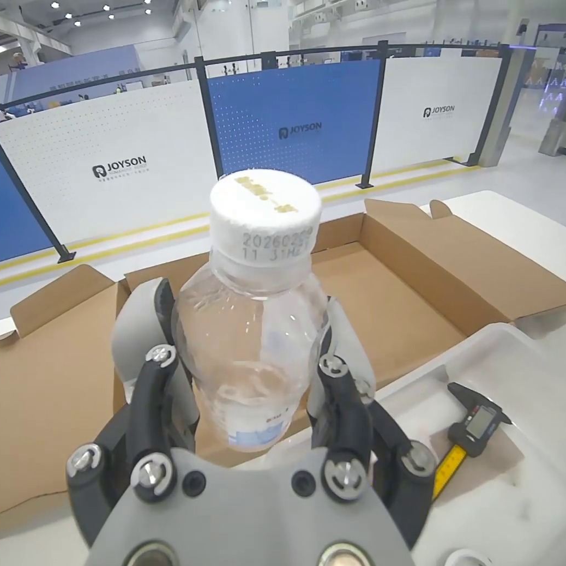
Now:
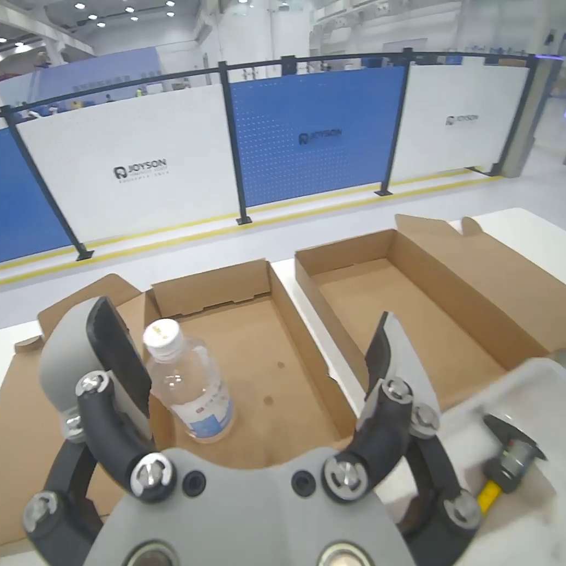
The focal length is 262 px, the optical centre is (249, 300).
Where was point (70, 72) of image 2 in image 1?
[46, 72]
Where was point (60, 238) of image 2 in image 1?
[40, 240]
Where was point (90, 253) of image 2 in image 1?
[72, 254]
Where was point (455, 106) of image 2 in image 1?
[432, 98]
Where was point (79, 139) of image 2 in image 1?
[57, 139]
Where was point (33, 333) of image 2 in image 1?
[8, 328]
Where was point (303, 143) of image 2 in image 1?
[284, 138]
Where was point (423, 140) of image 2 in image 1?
[402, 133]
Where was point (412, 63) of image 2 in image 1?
[390, 56]
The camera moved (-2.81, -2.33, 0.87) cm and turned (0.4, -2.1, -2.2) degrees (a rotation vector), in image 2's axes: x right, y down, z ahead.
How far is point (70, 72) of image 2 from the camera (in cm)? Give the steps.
In image 1: (46, 72)
Lens distortion: too large to triangulate
Depth by eye ≈ 206.1 cm
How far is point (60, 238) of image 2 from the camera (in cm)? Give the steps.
In image 1: (40, 240)
Lens distortion: too large to triangulate
Depth by eye ≈ 222.7 cm
